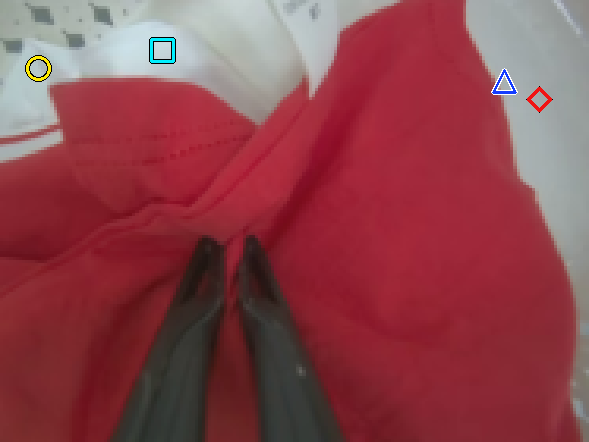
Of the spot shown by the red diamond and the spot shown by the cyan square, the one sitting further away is the spot shown by the red diamond.
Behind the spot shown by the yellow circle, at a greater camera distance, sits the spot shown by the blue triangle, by 40 millimeters.
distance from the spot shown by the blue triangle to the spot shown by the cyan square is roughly 135 millimeters
